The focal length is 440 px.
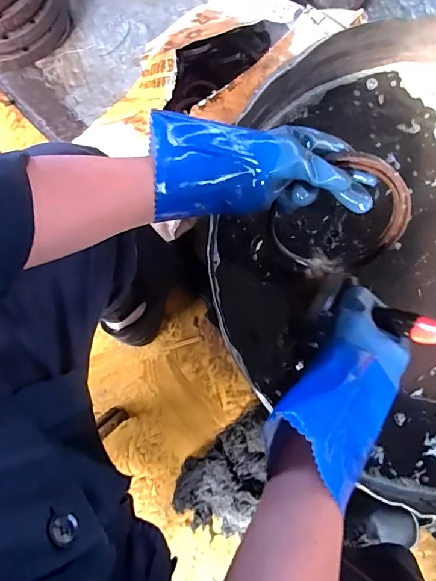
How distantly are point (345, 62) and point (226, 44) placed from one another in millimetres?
345

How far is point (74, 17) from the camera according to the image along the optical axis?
2.839ft

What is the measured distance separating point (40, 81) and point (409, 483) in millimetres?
926

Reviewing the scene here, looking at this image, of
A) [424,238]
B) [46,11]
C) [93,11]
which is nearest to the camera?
[424,238]

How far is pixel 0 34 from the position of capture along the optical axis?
2.572ft

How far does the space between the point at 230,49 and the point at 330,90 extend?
12.65 inches

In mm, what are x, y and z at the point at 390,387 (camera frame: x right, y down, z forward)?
(155, 84, 388)

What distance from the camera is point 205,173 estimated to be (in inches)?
14.76

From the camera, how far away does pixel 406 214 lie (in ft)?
1.505

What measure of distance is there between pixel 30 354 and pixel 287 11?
61.5 cm

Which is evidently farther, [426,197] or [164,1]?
[164,1]

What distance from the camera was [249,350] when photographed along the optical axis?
0.535 meters

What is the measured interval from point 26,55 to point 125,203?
66.6cm

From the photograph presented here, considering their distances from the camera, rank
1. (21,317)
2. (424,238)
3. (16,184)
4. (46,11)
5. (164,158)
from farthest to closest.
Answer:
(46,11), (424,238), (21,317), (164,158), (16,184)

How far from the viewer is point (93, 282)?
439 mm

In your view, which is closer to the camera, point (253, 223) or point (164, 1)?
point (253, 223)

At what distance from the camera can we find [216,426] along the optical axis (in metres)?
0.804

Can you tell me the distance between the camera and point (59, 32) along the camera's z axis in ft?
2.751

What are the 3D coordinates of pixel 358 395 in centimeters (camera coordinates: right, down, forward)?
(11.5, 8.3, 35.4)

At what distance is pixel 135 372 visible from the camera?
0.836 m

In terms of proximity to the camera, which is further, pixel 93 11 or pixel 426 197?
pixel 93 11

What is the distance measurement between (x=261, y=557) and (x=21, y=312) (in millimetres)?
278

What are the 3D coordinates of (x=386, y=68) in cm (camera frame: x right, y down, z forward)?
(22.8, -30.0, 53.9)
